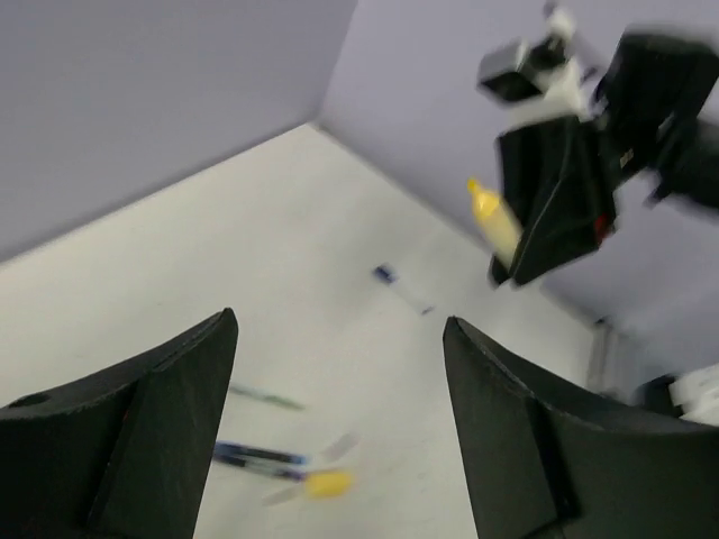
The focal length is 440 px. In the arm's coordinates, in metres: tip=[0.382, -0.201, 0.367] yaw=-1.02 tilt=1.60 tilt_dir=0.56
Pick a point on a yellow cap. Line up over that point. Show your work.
Yellow cap: pixel (330, 483)
Spot straight below the gripper: (247, 533)
Gap right in the picture: about 0.078 m
Gap up in the picture: about 0.052 m
Picture right, in the arm's axes = (cos(yaw), sin(yaw)) = (cos(-1.02), sin(-1.02)) = (0.523, -0.852)
Picture up, in the arm's axes = (-sin(yaw), cos(yaw)) = (0.852, 0.523)
Move = gap right * picture right + gap up * picture up = 0.078 * (0.523, -0.852) + 0.052 * (0.852, 0.523) = (0.085, -0.039) m
Target = tip + move = (0.382, -0.201) + (0.085, -0.039) = (0.467, -0.240) m
Length of the move = sqrt(0.085^2 + (-0.039)^2) = 0.094 m
Already lined up (within 0.02 m)? 0.094 >= 0.02, so no
